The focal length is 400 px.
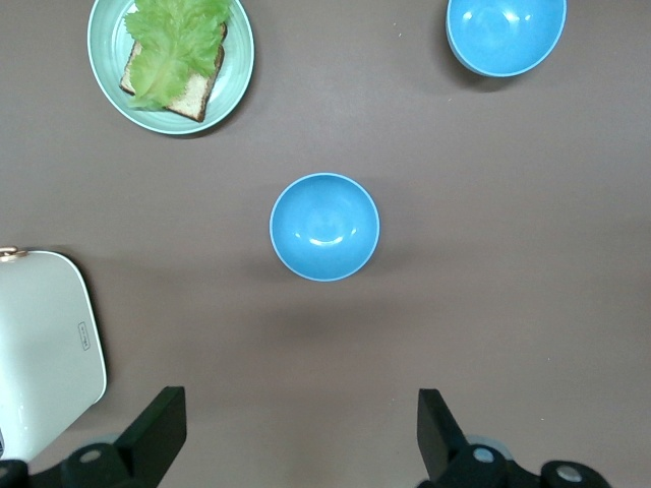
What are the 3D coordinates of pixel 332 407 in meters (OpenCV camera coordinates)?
(0.005, 0.237, 0.586)

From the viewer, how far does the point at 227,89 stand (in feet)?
1.624

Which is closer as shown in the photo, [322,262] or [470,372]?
[322,262]

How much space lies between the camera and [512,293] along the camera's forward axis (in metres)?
0.556

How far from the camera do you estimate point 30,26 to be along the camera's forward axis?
49.1cm

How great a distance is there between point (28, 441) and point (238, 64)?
490 mm

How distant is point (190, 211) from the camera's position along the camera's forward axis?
1.750 ft

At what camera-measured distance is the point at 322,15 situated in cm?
49.1

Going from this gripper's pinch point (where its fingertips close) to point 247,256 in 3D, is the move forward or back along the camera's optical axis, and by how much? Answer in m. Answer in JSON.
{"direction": "forward", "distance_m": 0.380}

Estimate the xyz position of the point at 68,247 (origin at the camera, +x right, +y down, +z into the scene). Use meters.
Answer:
(-0.360, -0.001, 0.541)

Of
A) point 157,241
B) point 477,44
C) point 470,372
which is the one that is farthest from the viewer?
point 470,372

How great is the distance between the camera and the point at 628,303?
559 millimetres

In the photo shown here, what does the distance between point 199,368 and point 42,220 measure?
0.298 metres

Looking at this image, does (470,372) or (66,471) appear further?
(470,372)

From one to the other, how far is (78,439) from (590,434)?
0.780m

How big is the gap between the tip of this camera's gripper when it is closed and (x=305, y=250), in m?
0.361

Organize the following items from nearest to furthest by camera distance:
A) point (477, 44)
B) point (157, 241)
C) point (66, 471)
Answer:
1. point (66, 471)
2. point (477, 44)
3. point (157, 241)

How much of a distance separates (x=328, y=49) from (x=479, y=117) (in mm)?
215

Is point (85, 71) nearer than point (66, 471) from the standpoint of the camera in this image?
No

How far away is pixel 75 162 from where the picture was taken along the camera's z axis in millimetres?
521

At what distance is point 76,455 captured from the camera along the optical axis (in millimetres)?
103

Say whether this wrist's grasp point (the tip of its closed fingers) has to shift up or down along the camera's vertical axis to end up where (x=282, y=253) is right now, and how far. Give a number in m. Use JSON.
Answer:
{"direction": "up", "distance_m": 0.056}

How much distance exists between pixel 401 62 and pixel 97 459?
20.40 inches

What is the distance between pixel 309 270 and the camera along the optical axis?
503mm

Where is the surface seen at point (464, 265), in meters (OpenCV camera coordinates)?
(0.189, 0.024, 0.548)

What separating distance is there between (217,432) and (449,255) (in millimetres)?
432

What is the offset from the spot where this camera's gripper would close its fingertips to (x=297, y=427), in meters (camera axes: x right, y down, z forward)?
(-0.037, 0.208, 0.428)
